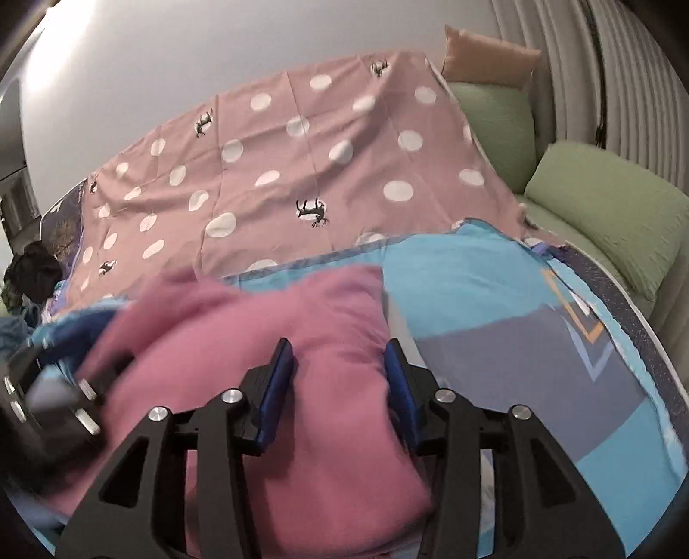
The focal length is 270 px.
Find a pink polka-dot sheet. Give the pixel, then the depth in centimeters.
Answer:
(302, 151), 63.6 centimeters

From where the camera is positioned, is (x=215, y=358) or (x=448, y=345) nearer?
(x=215, y=358)

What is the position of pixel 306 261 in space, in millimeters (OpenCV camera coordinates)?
(-59, -31, 440)

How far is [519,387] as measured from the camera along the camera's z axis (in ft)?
0.504

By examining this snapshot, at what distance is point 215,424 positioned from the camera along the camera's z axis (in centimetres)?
5.9

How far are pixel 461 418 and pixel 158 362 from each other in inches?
5.98

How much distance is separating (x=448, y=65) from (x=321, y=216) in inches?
29.27

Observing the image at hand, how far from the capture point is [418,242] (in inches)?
15.77

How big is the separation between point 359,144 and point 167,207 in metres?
0.571

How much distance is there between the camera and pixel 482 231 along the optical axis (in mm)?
379

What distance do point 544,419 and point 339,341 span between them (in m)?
0.160

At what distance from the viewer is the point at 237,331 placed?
140mm

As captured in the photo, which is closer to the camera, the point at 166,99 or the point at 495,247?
the point at 495,247

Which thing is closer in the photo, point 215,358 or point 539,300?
point 215,358

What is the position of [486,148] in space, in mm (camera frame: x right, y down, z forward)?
(441, -402, 646)

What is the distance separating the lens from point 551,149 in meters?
0.581

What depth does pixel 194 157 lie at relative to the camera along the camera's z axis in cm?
66.2

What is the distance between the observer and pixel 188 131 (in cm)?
66.8
